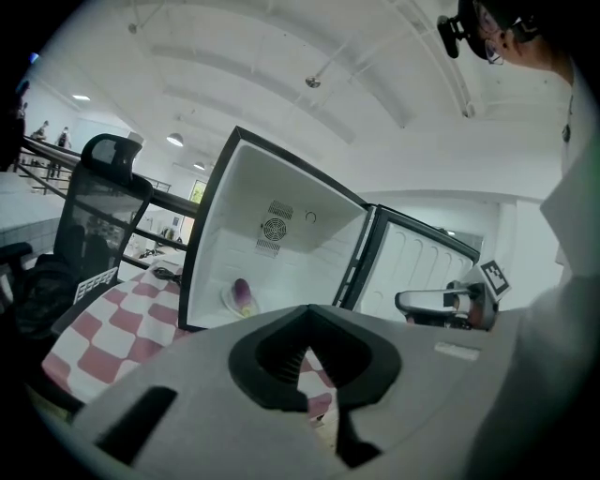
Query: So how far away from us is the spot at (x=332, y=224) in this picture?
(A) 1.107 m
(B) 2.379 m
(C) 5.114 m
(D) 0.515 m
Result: D
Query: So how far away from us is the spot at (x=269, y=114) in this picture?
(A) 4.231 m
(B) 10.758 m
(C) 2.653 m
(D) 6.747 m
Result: C
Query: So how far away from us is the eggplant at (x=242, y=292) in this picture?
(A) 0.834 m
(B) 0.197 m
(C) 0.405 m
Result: C
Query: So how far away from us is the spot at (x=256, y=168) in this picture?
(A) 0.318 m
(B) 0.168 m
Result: A
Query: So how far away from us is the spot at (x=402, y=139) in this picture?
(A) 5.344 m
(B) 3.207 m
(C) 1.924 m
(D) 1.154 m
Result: C
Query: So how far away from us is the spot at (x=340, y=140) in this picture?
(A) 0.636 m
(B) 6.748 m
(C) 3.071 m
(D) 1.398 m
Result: C
